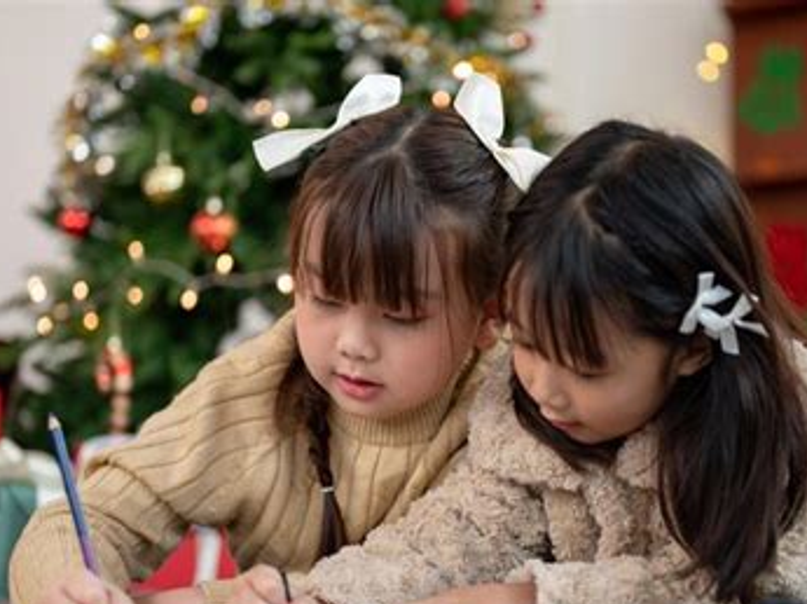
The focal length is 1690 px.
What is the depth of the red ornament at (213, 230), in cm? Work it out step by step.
Opposite edges: (189, 230), (237, 230)
Real size ≈ 7.1 cm
Size in the image = 237 − 189 = 48 px
Distance = focal length × real size / size in the image = 1690 × 7.1 / 48 = 250.0 cm
